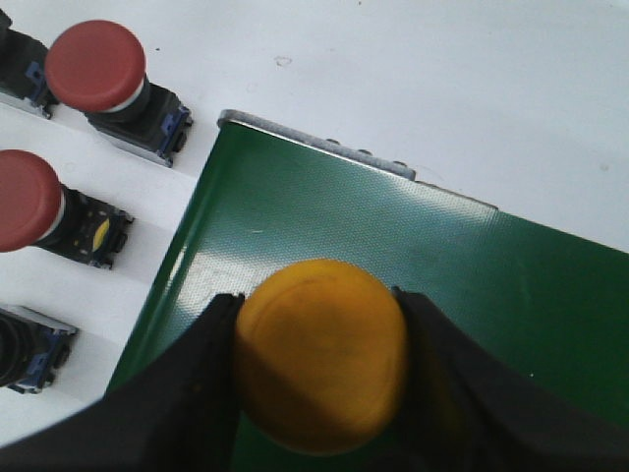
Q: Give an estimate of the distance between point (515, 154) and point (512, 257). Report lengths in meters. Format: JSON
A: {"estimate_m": 0.102}
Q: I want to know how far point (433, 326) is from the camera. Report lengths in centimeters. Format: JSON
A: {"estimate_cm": 10.1}
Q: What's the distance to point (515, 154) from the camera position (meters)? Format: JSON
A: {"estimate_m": 0.258}
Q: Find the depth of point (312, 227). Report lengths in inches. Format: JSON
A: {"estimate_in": 7.0}
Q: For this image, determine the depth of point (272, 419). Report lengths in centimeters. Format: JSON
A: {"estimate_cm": 9.9}
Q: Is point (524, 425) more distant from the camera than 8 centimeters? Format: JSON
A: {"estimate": false}
